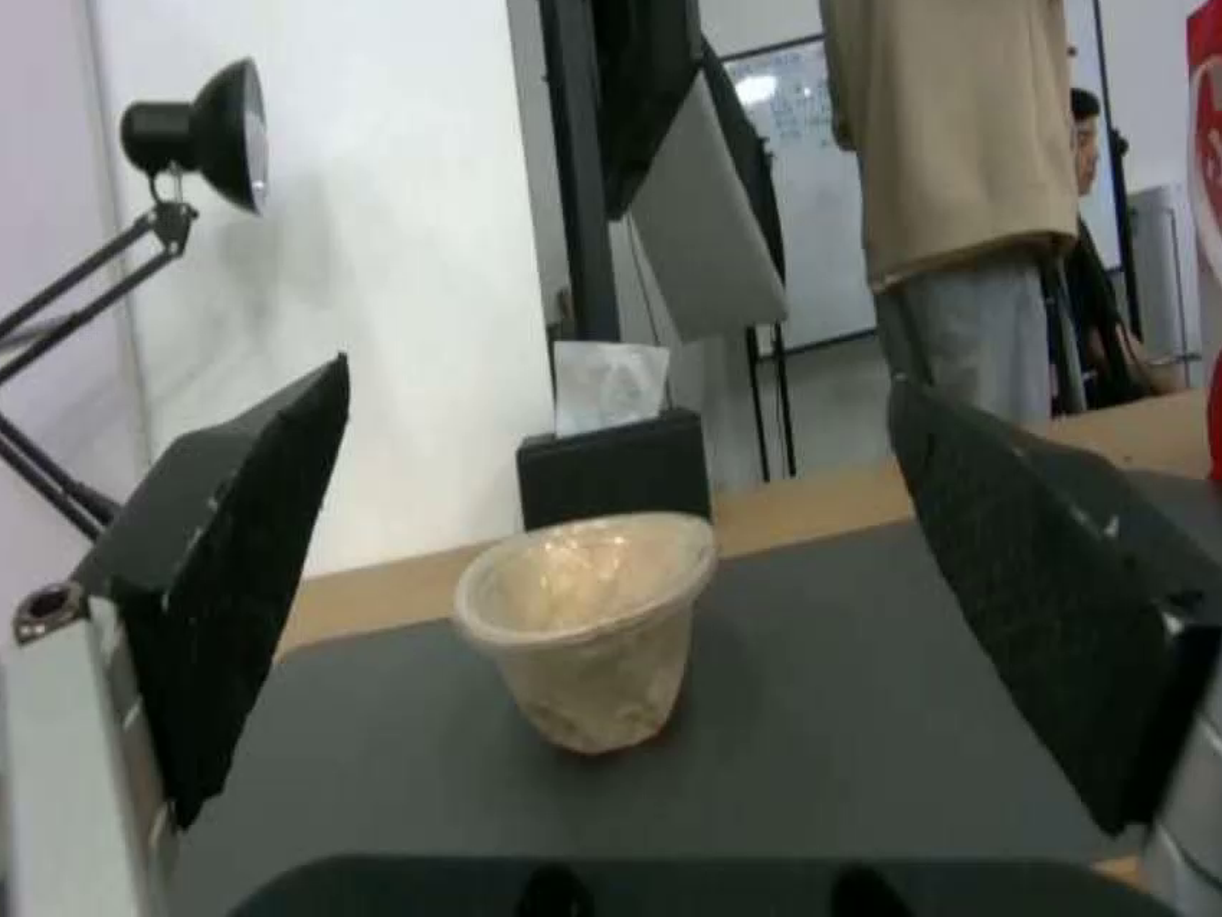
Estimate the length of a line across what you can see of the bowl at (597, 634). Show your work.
Real size ≈ 11.7 cm
Edges: (464, 634), (691, 634)
Apparent size = 691 − 464 = 227 px
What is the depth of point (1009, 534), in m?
0.100
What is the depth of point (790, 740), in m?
0.361
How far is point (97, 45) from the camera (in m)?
0.894
